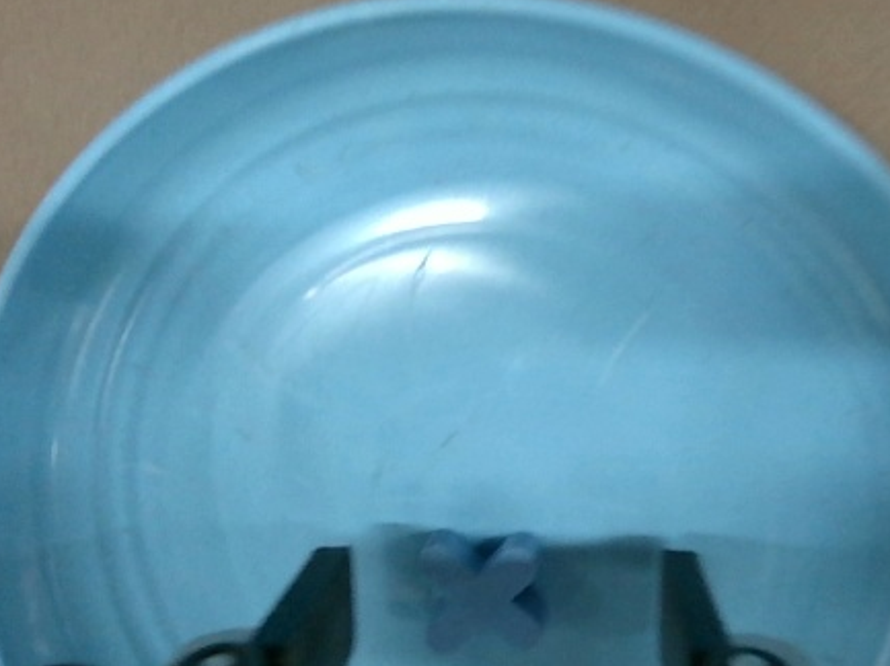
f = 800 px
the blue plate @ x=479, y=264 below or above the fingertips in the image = above
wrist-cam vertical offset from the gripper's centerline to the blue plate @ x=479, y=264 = 0.07 m up
